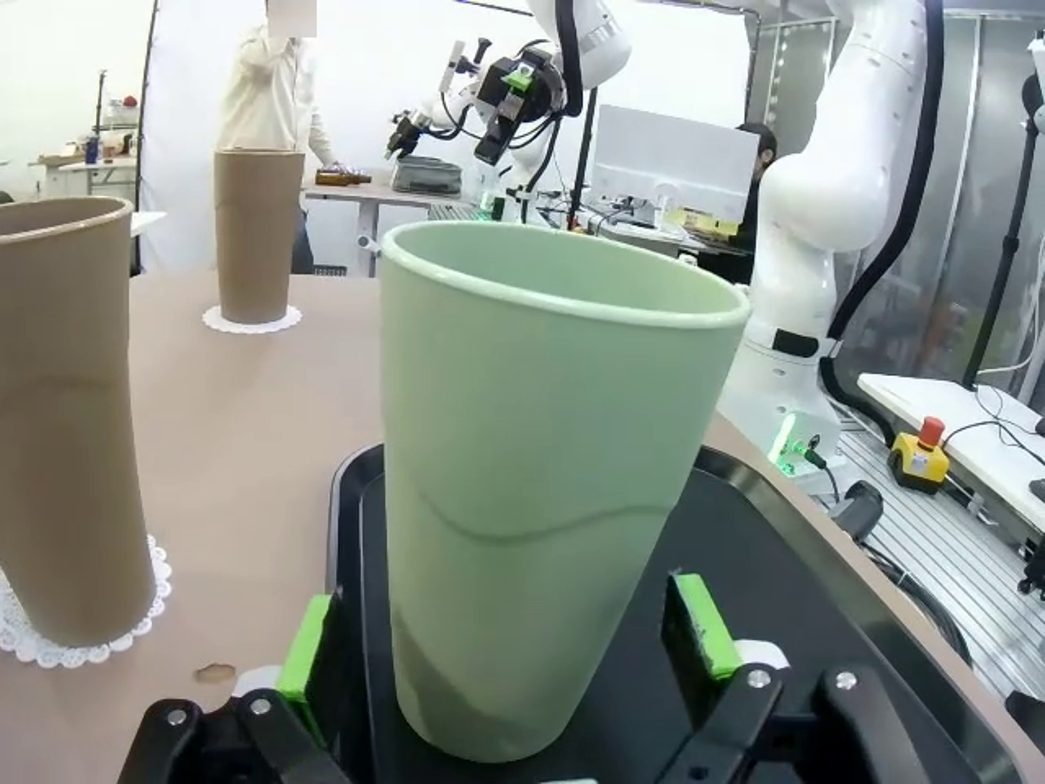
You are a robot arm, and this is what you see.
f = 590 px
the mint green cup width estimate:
69 millimetres
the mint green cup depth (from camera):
114 millimetres
